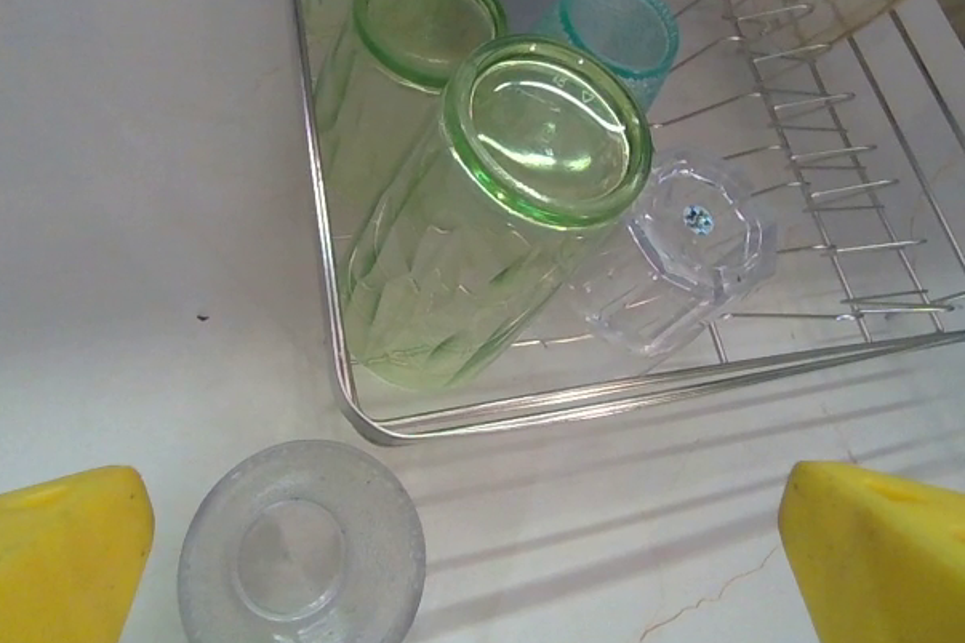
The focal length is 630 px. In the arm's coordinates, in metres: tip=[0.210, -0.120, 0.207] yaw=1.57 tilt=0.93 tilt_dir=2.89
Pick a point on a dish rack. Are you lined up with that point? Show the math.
Dish rack: at (845, 299)
Spot straight below the gripper: (318, 535)
Offset right in the image: about 0.318 m
Offset up in the image: about 0.137 m
Image right, in the arm's axes = (cos(yaw), sin(yaw)) = (cos(1.57), sin(1.57)) = (0.001, 1.000)
Image up, in the arm's axes = (-sin(yaw), cos(yaw)) = (-1.000, 0.001)
Move = offset right * image right + offset up * image up = 0.318 * (0.001, 1.000) + 0.137 * (-1.000, 0.001) = (-0.137, 0.318) m
Goal = tip + move = (0.210, -0.120) + (-0.137, 0.318) = (0.073, 0.198) m
Length of the move = sqrt((-0.137)^2 + 0.318^2) = 0.346 m
Lined up (within 0.02 m)? 0.346 >= 0.02, so no
